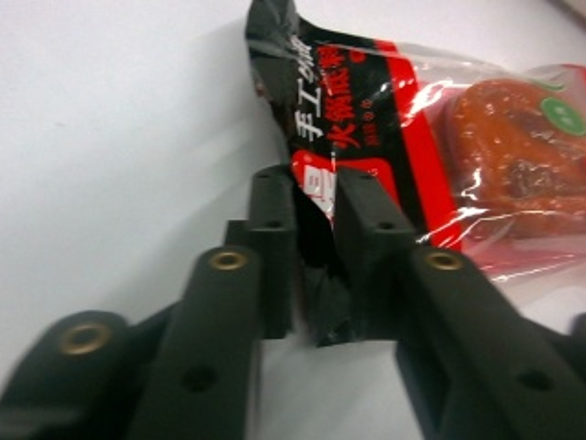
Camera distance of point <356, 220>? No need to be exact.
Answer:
About 8 cm from the camera.
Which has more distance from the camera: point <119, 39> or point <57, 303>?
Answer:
That would be point <119, 39>.
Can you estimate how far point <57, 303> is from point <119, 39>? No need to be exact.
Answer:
9 cm or so.
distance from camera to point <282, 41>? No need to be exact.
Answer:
12 cm, roughly.
